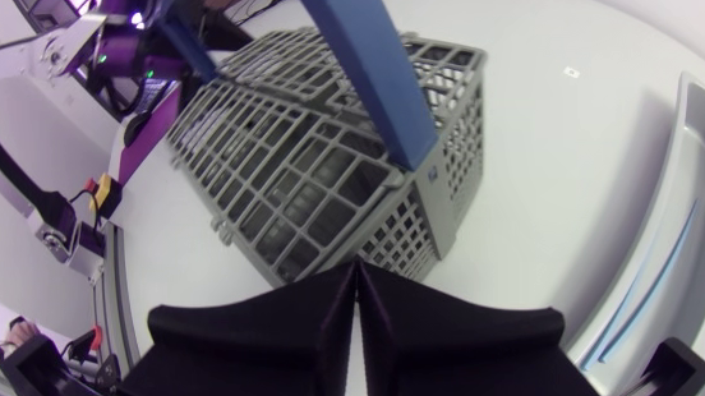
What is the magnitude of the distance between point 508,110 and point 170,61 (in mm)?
335

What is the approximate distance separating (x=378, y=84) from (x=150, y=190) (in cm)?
52.7

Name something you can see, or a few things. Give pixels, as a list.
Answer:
- basket [322,167]
- organizer [691,206]

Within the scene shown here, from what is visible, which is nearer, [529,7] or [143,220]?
[529,7]

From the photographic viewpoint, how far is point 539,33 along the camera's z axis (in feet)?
0.913

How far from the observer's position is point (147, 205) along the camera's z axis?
16.64 inches

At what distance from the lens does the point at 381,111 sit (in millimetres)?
92

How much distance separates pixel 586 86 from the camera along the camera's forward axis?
216 mm

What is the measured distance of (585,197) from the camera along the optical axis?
0.174m

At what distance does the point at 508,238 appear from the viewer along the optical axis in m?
0.189

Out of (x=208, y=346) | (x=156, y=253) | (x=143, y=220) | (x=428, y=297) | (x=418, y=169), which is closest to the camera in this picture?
(x=208, y=346)

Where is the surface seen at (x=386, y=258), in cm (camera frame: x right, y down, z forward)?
(1.5, 2.7, 12.9)

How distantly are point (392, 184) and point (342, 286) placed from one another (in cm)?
4.8

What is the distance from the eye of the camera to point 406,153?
0.346 feet

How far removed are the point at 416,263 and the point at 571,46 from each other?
0.338 meters

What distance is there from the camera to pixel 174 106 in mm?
615

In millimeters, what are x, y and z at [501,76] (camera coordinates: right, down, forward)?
(162, -133, 267)

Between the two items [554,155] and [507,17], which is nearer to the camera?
[554,155]
